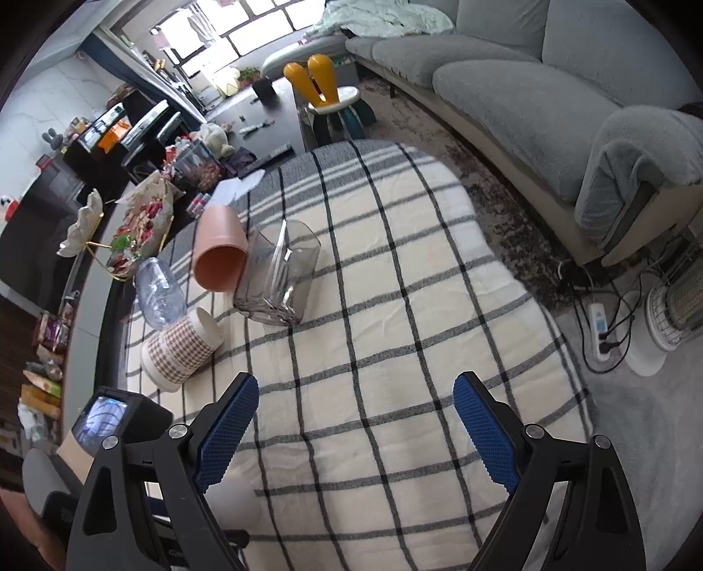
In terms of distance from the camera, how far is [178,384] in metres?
0.25

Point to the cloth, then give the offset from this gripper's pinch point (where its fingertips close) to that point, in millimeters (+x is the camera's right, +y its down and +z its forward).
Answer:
[395,307], offset (35, -32, 112)

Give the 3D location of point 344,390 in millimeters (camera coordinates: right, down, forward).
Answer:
(-9, 76, 225)

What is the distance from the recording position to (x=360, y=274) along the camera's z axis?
26.6cm

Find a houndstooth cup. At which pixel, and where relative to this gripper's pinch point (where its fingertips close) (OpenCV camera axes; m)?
(182, 346), offset (-0.182, 0.010, 0.112)

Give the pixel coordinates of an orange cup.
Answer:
(219,250)

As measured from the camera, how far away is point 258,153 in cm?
63.2

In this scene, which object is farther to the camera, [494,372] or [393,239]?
[393,239]

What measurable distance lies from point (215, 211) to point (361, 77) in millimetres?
2114

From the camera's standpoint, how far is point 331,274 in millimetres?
277

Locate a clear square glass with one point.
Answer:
(276, 276)

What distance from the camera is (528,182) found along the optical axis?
0.55 m

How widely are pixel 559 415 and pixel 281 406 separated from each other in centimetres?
24.6

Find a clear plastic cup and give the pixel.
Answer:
(158,291)

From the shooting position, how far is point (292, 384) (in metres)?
0.24

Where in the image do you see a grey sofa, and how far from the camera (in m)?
(527, 101), 0.419 m

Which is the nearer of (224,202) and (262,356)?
(262,356)

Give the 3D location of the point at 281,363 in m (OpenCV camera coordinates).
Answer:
(-0.072, 0.059, 0.254)

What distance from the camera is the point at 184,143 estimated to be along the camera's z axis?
0.78m

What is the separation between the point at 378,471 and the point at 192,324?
0.23m

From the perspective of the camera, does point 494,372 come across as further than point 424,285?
No

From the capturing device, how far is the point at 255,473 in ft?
0.69

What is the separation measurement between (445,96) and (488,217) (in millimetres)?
453
